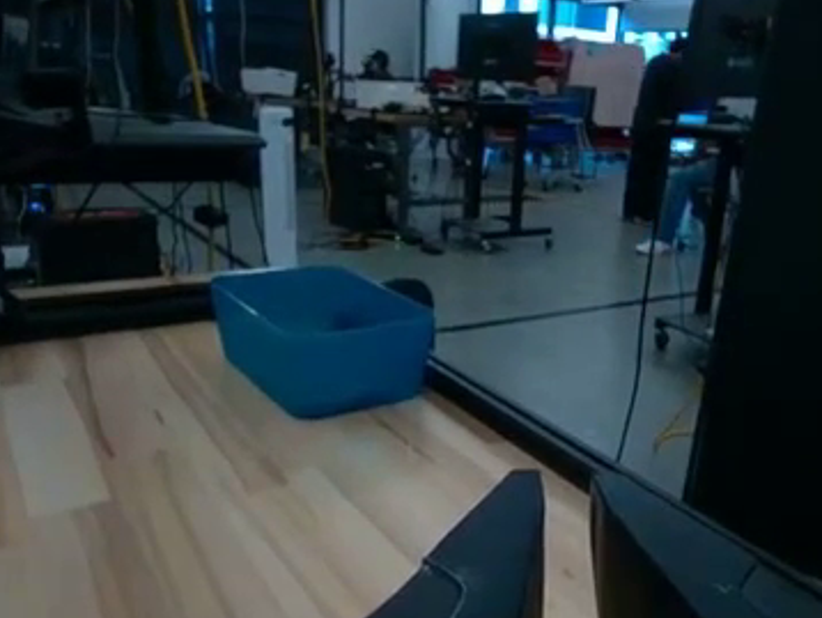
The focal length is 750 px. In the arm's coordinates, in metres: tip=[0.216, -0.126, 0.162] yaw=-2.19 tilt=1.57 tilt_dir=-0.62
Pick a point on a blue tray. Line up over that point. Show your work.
Blue tray: pixel (327, 336)
Going straight down, the gripper lands: below the picture
Gap right in the picture ≈ -0.121 m
Gap up in the picture ≈ 0.395 m
Picture right, in the arm's axes = (cos(yaw), sin(yaw)) = (cos(-2.19), sin(-2.19)) = (-0.580, -0.814)
Picture up, in the arm's axes = (-sin(yaw), cos(yaw)) = (0.814, -0.580)
Move = gap right * picture right + gap up * picture up = -0.121 * (-0.580, -0.814) + 0.395 * (0.814, -0.580) = (0.392, -0.131) m
Target = tip + move = (0.216, -0.126) + (0.392, -0.131) = (0.608, -0.257) m
Distance to move = sqrt(0.392^2 + (-0.131)^2) = 0.413 m
Lined up before the move (within 0.02 m)? 0.413 >= 0.02, so no
